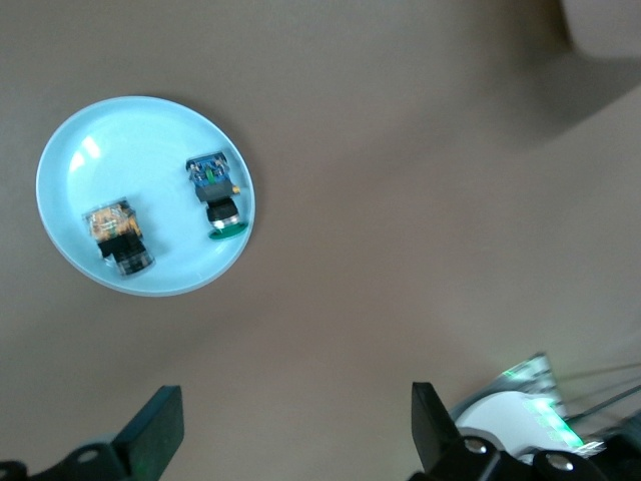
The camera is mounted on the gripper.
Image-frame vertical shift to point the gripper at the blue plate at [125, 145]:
up
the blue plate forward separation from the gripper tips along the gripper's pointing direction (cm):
20
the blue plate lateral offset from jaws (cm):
left by 17
